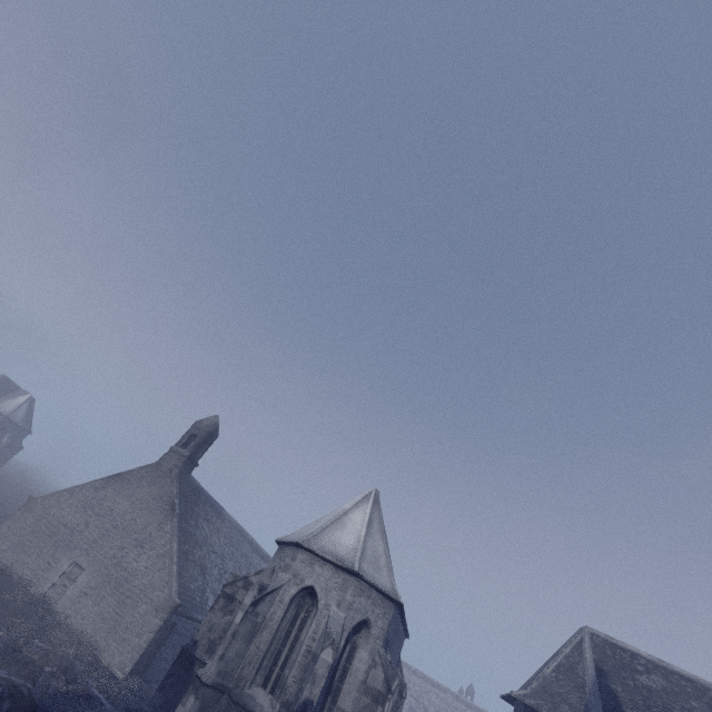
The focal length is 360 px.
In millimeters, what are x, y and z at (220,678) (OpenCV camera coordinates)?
(-4832, 11514, 12727)

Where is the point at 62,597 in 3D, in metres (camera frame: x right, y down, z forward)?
(-15.56, 12.84, 18.89)

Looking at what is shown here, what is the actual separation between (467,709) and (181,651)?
63325 mm

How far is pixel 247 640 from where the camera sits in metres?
13.6

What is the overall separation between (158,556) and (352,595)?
11783 millimetres

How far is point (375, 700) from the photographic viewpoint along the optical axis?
13.4m

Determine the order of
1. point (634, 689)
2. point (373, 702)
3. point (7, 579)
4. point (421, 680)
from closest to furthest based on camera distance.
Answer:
point (373, 702), point (634, 689), point (7, 579), point (421, 680)

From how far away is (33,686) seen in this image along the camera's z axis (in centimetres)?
1066

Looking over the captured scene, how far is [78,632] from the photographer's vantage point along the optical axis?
53.1 ft

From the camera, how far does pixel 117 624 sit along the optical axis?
1742 centimetres

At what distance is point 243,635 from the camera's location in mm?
13477

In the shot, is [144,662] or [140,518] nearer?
[144,662]

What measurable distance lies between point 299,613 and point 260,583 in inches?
81.2

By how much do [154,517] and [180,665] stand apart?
876 centimetres

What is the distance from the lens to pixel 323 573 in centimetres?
1511

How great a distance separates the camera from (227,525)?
97.9ft

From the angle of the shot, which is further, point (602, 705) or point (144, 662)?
point (144, 662)

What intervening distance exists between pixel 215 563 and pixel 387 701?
15793 millimetres

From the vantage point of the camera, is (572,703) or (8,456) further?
(8,456)

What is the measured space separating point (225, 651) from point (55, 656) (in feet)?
18.2

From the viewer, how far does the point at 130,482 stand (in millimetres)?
23219

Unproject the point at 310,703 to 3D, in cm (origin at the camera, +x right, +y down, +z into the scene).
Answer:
(-149, 1148, 1176)

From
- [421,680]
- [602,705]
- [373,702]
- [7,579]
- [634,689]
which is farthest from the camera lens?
[421,680]
